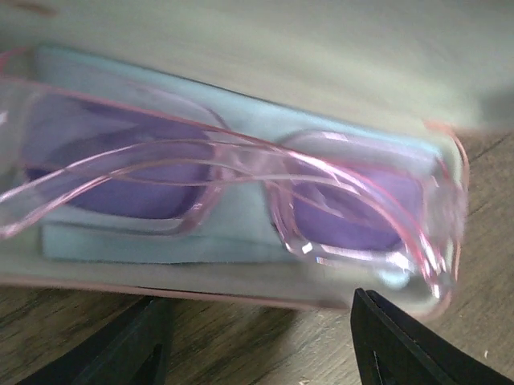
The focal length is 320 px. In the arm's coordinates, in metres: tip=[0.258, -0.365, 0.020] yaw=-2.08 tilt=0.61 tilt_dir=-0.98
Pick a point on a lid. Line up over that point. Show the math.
Lid: pixel (382, 88)
Spot straight below the gripper: (251, 300)
Offset right in the image ≈ 0.061 m
Offset up in the image ≈ 0.084 m
Image right, in the arm's axes = (cos(yaw), sin(yaw)) = (cos(-2.08), sin(-2.08)) = (-0.487, -0.873)
Image up, in the arm's axes = (-sin(yaw), cos(yaw)) = (0.873, -0.487)
Move = offset right × image right + offset up × image up = 0.061 × (-0.487, -0.873) + 0.084 × (0.873, -0.487) = (0.044, -0.094) m
Goal = tip + move = (0.258, -0.365) + (0.044, -0.094) = (0.302, -0.459) m
Length of the move = √(0.044² + (-0.094)²) = 0.104 m
Lined up before the move (within 0.02 m)? 0.104 ≥ 0.02, so no
